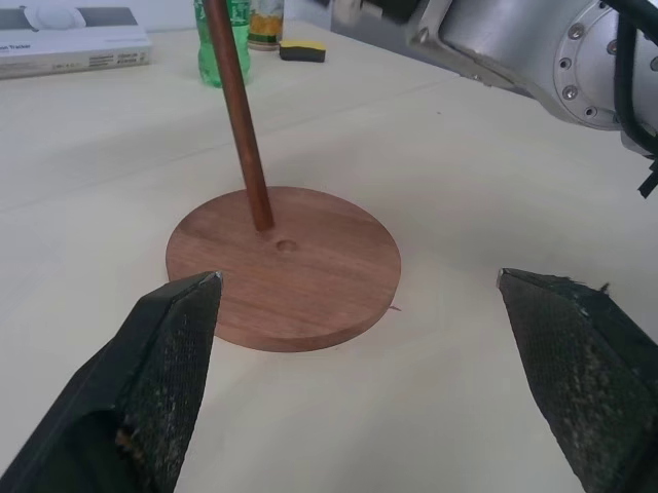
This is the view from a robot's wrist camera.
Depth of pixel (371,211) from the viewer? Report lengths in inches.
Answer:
About 12.5 in from the camera.
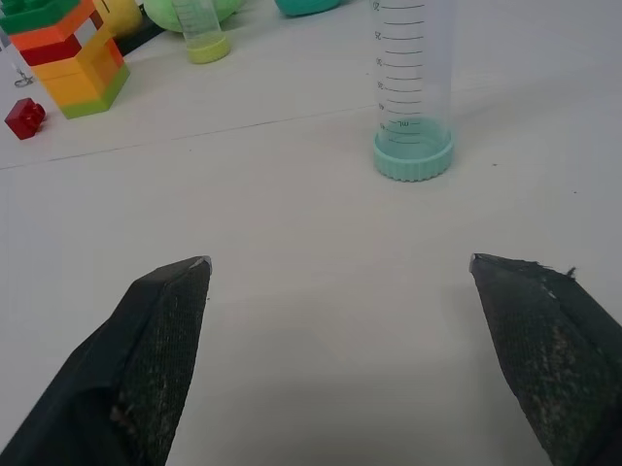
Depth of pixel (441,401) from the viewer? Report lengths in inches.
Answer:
About 3.5 in from the camera.
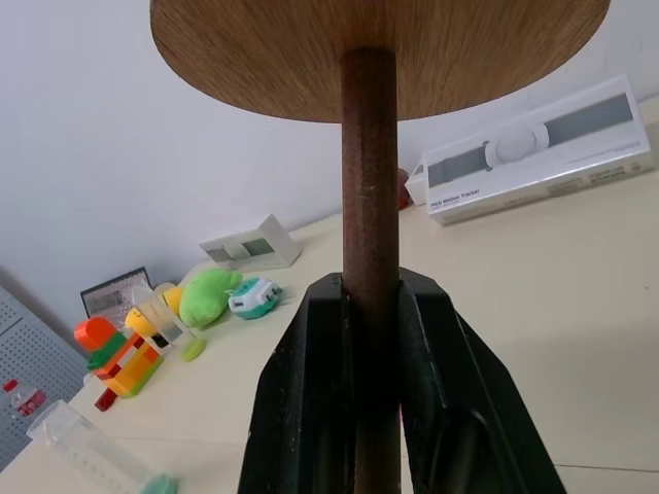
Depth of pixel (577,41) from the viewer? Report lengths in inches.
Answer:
About 3.7 in from the camera.
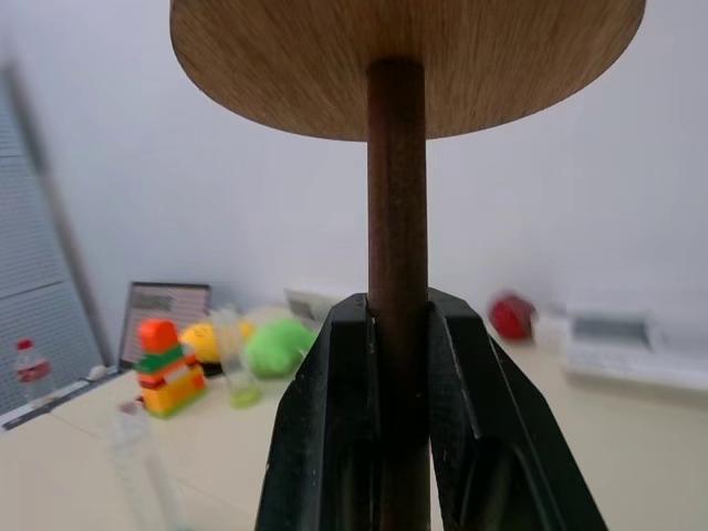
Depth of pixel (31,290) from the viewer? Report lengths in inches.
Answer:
About 45.6 in from the camera.
